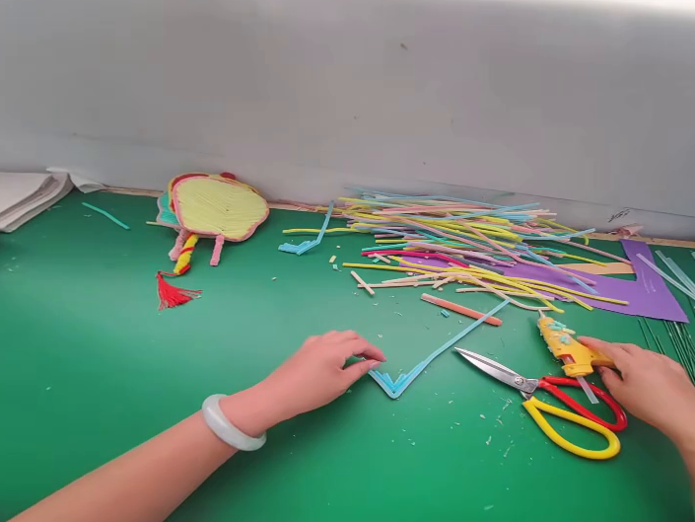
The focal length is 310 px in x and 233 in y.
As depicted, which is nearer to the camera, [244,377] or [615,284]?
[244,377]

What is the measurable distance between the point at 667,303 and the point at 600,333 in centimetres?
17.0

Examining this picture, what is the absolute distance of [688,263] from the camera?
51.0cm

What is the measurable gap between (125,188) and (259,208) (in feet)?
0.97

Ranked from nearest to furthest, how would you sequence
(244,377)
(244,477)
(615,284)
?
(244,477) < (244,377) < (615,284)

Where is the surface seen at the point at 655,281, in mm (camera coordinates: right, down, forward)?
(531, 43, 472)

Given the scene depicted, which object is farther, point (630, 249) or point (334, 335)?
point (630, 249)

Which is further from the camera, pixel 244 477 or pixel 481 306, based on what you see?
pixel 481 306

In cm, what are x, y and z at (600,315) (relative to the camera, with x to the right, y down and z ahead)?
(38.1, 10.6, 41.2)

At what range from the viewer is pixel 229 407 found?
24.4cm

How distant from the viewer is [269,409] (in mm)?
242

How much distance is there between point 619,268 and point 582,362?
0.982 feet

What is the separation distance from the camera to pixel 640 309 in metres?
0.42

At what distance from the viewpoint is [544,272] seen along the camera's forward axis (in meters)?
0.47

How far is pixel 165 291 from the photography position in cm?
46.9

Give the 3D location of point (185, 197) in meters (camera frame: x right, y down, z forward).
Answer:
(-0.243, -0.122, 0.535)

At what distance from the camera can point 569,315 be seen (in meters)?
0.41

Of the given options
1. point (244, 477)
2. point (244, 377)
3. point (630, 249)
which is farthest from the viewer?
point (630, 249)

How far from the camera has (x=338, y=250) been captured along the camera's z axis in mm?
531

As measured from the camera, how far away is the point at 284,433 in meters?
0.30

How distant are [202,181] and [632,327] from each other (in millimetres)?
723

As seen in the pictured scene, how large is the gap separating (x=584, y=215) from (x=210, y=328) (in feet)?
2.36

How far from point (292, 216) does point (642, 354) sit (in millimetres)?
595
